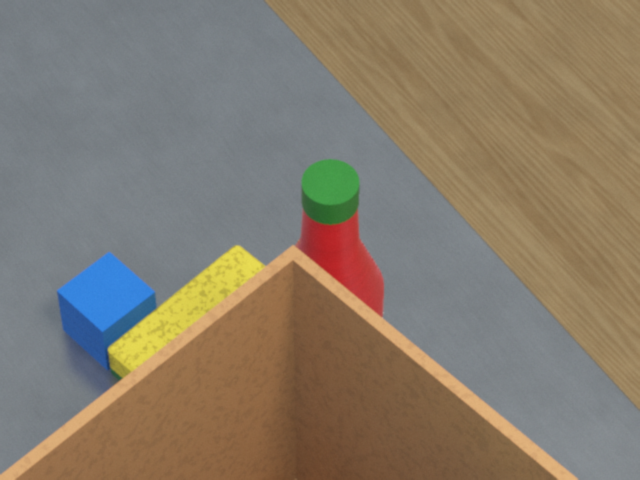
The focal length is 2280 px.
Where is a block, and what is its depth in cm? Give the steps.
Pixel: (103, 305)
Opposite edges: (75, 339), (133, 273)
Span in pixels = √((133 − 75)² + (339 − 273)²) = 88 px
Physical span ≈ 5.6 cm
Depth = focal length × physical span ÷ span in pixels = 2280 × 5.6 ÷ 88 = 145.1 cm
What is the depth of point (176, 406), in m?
1.17
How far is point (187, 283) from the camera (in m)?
1.39
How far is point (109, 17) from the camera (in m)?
1.56
